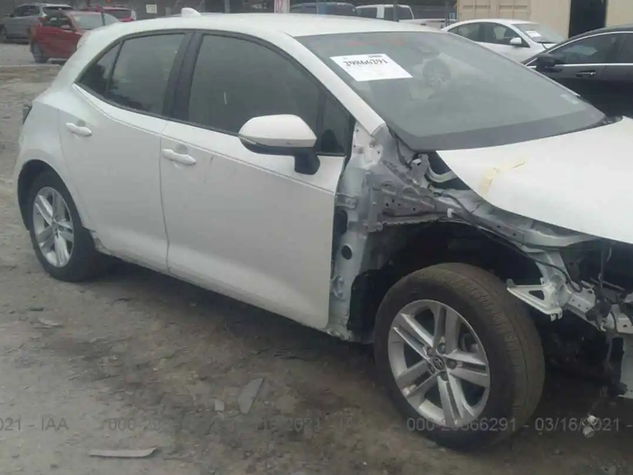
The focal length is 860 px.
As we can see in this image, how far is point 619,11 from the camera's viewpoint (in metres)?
31.4

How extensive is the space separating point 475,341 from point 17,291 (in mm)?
3385

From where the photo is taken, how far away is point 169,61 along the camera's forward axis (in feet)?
15.7

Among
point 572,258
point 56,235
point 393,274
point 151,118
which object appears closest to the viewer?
point 572,258

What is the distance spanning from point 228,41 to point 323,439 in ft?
6.87

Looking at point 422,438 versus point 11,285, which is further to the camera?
point 11,285

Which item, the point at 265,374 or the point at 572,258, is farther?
the point at 265,374

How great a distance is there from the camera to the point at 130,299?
214 inches

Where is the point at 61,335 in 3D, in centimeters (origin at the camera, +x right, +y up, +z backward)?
(-141, -54, -496)

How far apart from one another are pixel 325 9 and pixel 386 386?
20049 millimetres

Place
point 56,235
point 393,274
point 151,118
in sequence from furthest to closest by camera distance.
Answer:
point 56,235 → point 151,118 → point 393,274

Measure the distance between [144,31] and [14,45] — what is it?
85.0ft

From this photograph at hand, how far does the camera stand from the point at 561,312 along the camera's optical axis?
317 cm

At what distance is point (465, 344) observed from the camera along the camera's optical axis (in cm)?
348

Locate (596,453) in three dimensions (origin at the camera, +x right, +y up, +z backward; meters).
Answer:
(1.18, -0.91, -3.56)

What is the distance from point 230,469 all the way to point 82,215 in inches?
89.9

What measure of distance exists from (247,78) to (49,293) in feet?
7.12

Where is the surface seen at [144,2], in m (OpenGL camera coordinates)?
(-5.05, 6.98, -25.72)

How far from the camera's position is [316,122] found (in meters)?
3.95

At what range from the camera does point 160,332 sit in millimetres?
4926

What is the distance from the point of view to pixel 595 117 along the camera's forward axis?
4.44 meters

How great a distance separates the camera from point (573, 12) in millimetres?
29351

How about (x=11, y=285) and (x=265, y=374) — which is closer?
(x=265, y=374)
